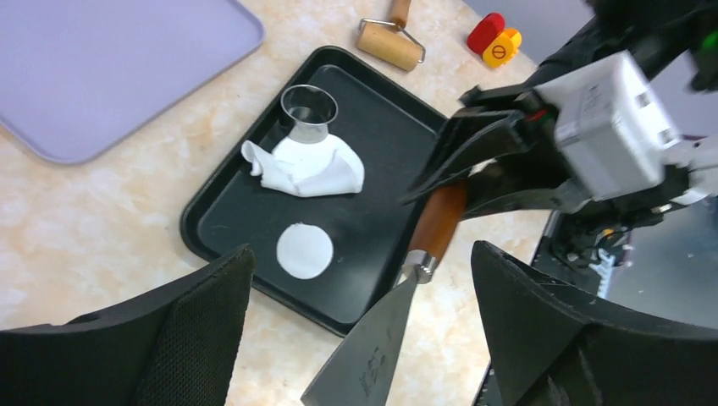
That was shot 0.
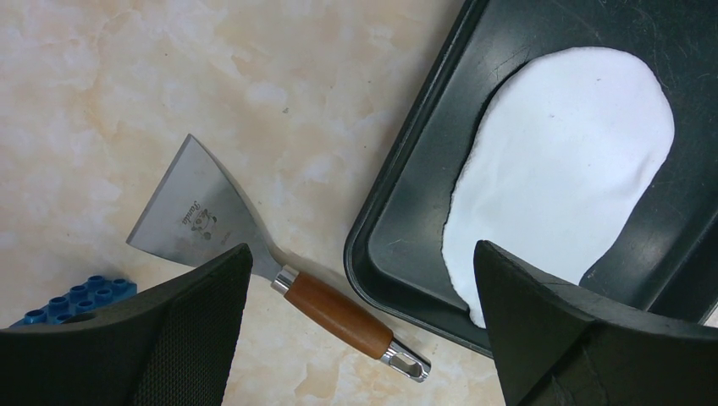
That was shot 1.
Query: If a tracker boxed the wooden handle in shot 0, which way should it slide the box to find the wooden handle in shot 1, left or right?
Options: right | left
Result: left
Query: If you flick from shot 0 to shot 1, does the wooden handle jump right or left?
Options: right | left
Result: left
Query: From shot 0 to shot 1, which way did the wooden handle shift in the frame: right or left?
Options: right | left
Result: left
